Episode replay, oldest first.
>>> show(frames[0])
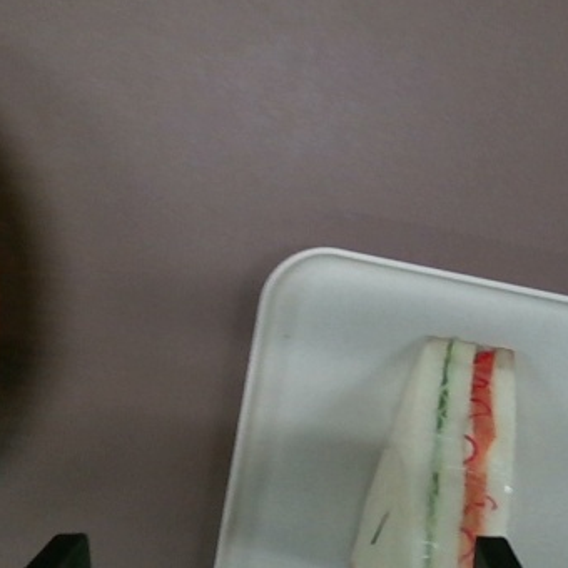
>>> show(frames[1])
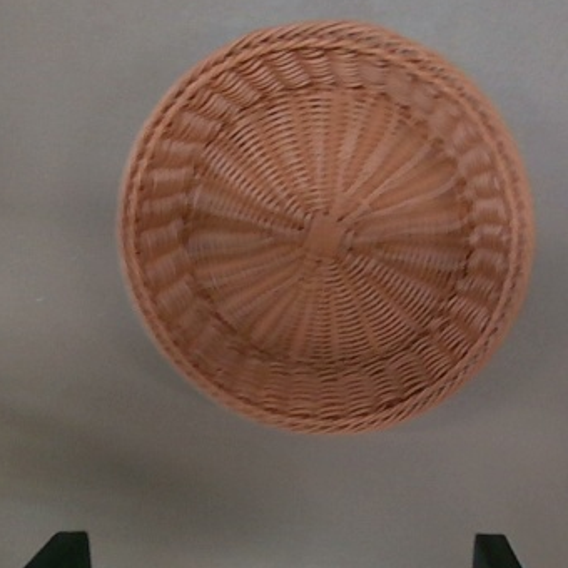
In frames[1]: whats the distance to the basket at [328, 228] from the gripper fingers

14 inches

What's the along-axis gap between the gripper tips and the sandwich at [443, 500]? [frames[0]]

5 inches

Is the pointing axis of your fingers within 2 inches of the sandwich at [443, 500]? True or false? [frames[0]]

False

